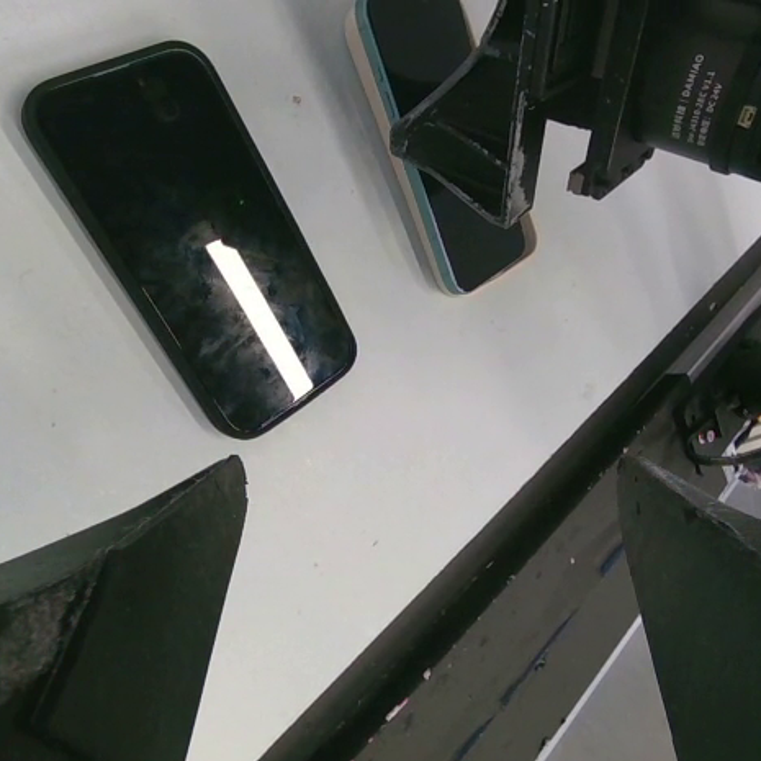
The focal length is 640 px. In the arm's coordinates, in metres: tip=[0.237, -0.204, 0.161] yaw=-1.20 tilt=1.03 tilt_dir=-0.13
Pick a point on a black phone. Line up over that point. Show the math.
Black phone: pixel (141, 138)
Spot straight below the gripper: (206, 433)
Offset right in the picture ≈ -0.027 m
Offset up in the picture ≈ 0.113 m
Picture right, in the arm's axes = (cos(yaw), sin(yaw)) = (cos(-1.20), sin(-1.20)) = (0.362, -0.932)
Picture up, in the arm's axes = (-sin(yaw), cos(yaw)) = (0.932, 0.362)
Move = offset right × picture right + offset up × picture up = -0.027 × (0.362, -0.932) + 0.113 × (0.932, 0.362) = (0.096, 0.066) m
Goal = tip + move = (0.237, -0.204) + (0.096, 0.066) = (0.333, -0.138) m
Length of the move = √(0.096² + 0.066²) = 0.116 m
Lined up before moving (within 0.02 m)? 0.116 ≥ 0.02, so no
